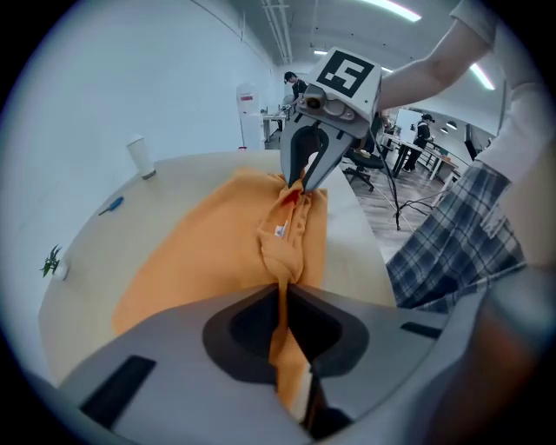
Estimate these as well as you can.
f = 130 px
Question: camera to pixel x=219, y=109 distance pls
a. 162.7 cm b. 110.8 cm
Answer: b

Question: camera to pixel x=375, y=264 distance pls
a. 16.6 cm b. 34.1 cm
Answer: a

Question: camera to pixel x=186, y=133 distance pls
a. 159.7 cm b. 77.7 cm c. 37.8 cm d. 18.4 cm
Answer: b

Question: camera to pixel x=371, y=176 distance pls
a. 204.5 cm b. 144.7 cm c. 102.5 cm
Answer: a

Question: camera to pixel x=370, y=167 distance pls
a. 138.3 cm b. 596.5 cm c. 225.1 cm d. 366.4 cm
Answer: a

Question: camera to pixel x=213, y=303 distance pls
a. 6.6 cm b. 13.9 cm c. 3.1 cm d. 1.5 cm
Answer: a

